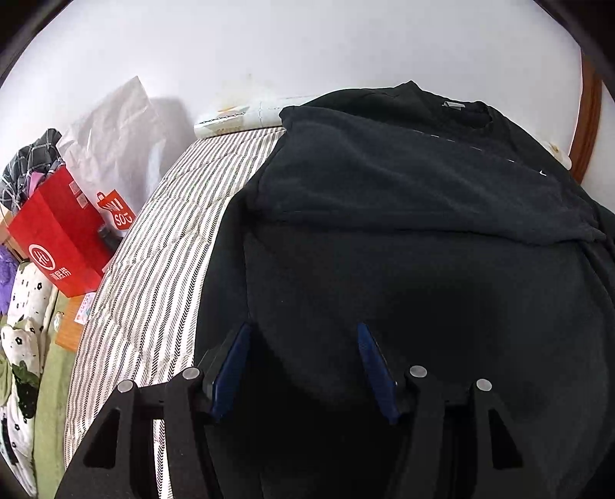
Is the surface at column 199, row 209 nearer than 9.6 cm to the camera or not? Write 1 for yes and 0 for no.
0
Is the surface at column 207, row 292 in excess of 20 cm from the lens? Write 1 for yes and 0 for no.
0
What is the distance between the camera and the surface at column 234, row 240, in cm? Tell me briefly.
Depth: 16 cm.
Can you tell me which is farther away, the surface at column 441, row 388 or the surface at column 368, row 148? Tell me briefly.
The surface at column 368, row 148, I'd say.
Is the surface at column 152, row 359 more than 6 cm from where the picture was taken? Write 1 for yes and 0 for no.
1
